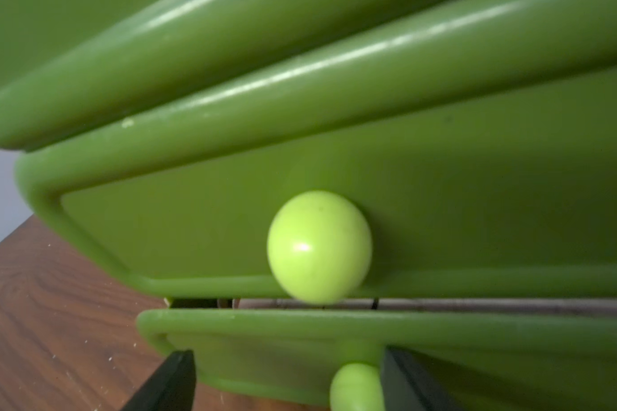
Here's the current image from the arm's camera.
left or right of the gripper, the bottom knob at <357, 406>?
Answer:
right
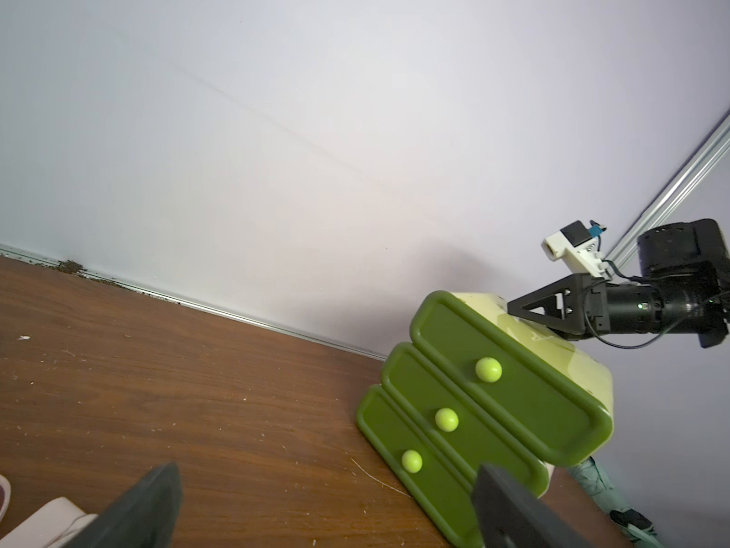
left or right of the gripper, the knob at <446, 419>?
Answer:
right
